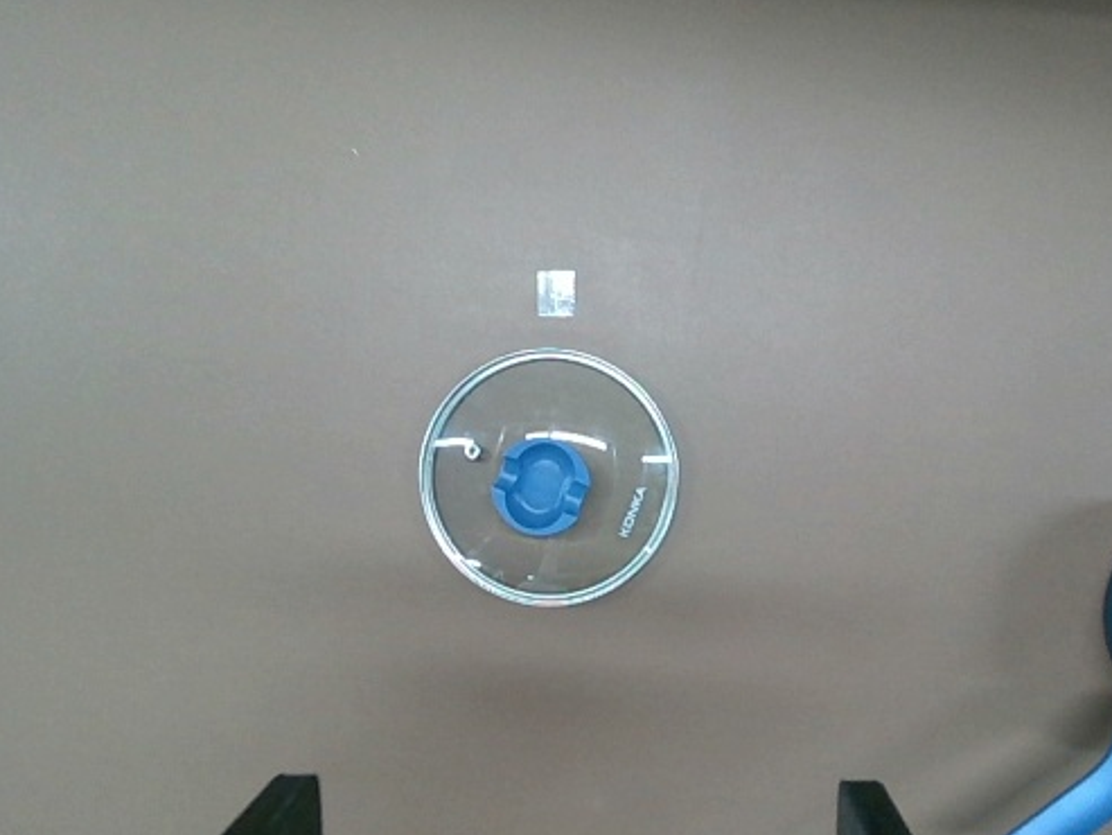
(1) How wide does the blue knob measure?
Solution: 5.2 centimeters
